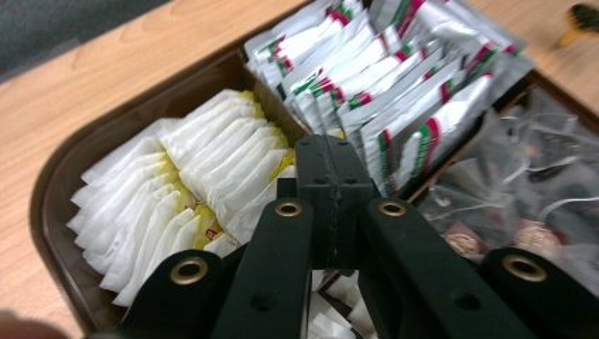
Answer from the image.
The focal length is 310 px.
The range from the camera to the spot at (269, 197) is 17 cm.
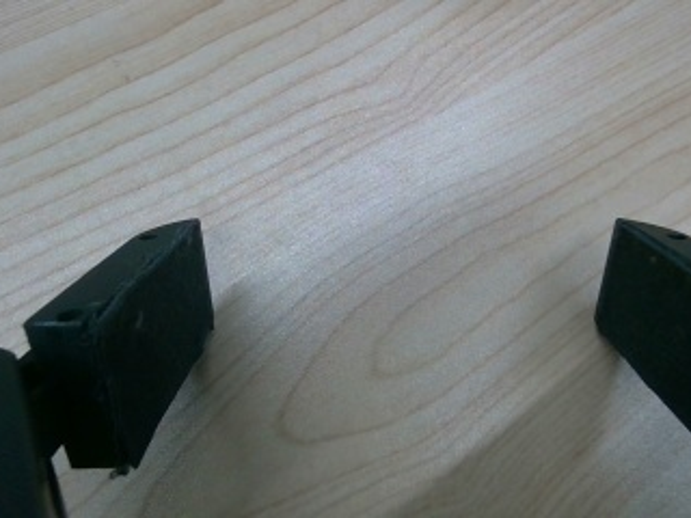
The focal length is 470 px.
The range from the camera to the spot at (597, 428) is 9 cm.
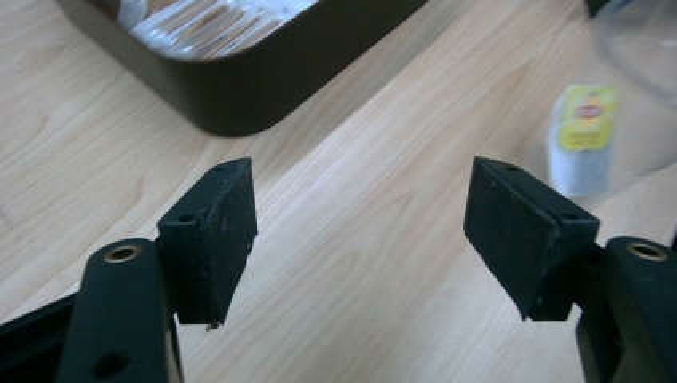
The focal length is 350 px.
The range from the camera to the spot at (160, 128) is 23 cm.
